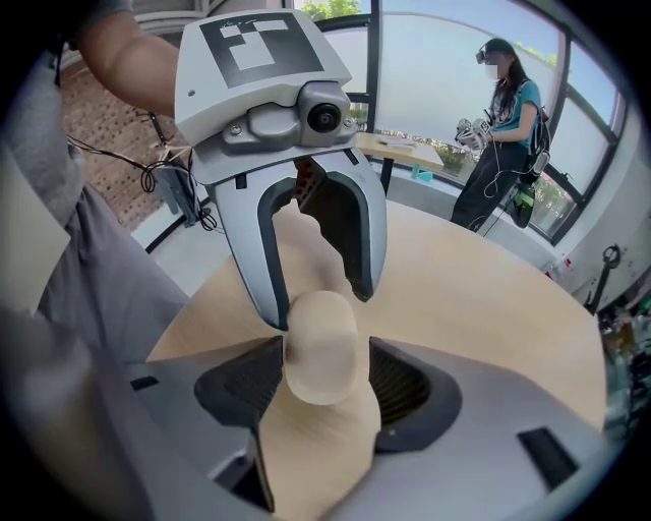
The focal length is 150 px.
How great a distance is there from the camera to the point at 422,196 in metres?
1.266

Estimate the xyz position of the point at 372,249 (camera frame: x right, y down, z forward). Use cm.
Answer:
(3.8, -1.1, 11.7)

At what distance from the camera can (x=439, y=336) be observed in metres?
0.136

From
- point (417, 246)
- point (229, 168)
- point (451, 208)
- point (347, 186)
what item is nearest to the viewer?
point (229, 168)

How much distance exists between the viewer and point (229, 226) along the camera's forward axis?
8.9 cm

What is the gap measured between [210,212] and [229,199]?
7.946ft

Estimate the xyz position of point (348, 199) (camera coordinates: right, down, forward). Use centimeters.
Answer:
(1.9, -5.1, 11.9)

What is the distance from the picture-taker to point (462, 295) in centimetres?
16.0

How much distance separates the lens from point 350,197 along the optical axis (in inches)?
4.57

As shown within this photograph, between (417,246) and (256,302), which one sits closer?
(256,302)

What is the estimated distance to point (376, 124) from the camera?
1.202m

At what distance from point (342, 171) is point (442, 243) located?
0.209 m

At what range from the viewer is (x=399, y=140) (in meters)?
0.752

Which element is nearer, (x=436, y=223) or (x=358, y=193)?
(x=358, y=193)

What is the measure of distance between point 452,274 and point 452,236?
8.4 cm

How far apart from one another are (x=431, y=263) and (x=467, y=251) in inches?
3.58

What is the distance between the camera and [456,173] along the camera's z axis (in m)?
1.162

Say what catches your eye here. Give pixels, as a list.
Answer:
- person (498,133)
